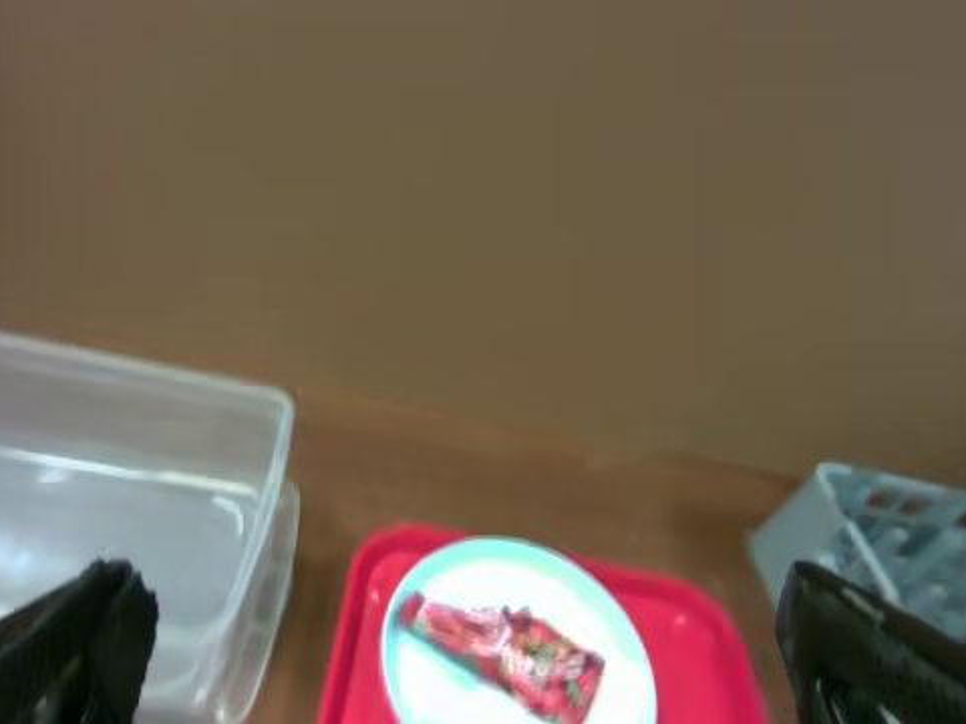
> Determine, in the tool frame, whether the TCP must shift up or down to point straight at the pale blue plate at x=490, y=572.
down
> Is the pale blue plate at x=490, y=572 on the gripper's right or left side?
right
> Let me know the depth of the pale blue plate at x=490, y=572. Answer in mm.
481
